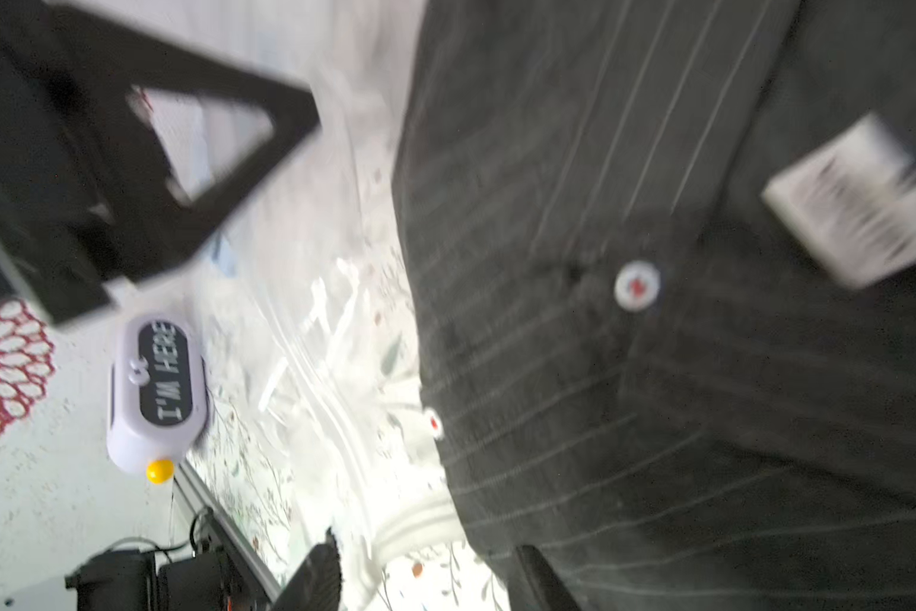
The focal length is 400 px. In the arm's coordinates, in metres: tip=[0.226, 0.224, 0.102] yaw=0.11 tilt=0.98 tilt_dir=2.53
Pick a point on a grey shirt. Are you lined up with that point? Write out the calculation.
Grey shirt: pixel (734, 449)
Going straight down, the gripper lands at: (552, 521)
Error right in the picture ≈ 0.050 m
Error up in the picture ≈ 0.027 m
Picture right, in the arm's axes = (cos(yaw), sin(yaw)) = (cos(0.11), sin(0.11)) = (0.994, 0.110)
Picture up, in the arm's axes = (-sin(yaw), cos(yaw)) = (-0.110, 0.994)
Move = error right × picture right + error up × picture up = 0.050 × (0.994, 0.110) + 0.027 × (-0.110, 0.994) = (0.047, 0.032) m
Goal = tip + move = (0.226, 0.224) + (0.047, 0.032) = (0.273, 0.256) m
Length of the move = √(0.047² + 0.032²) = 0.057 m
Lined up (within 0.02 m)? 0.057 ≥ 0.02, so no
